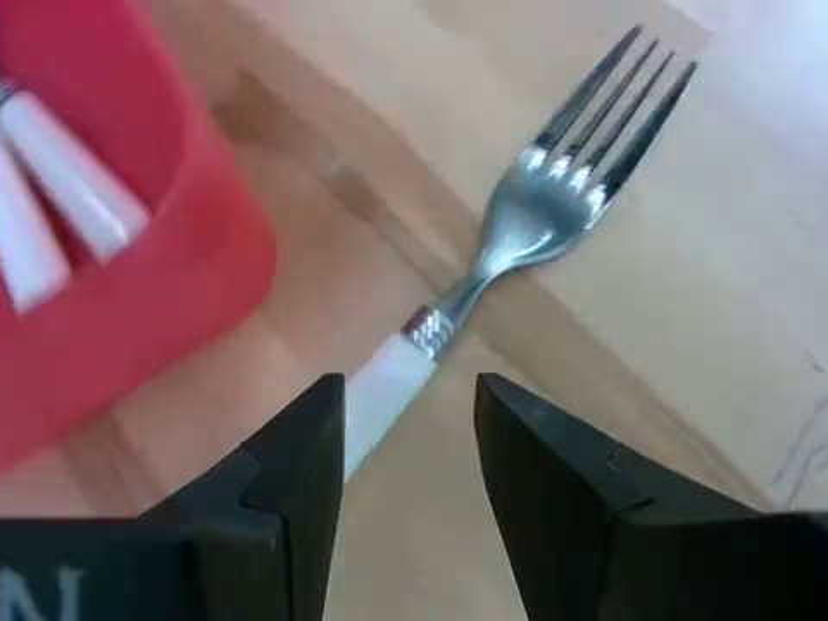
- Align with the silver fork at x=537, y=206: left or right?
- Right
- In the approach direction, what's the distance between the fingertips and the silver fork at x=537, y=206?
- Approximately 1.6 in
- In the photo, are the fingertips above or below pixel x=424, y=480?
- Above
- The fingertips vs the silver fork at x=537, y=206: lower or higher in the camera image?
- Lower
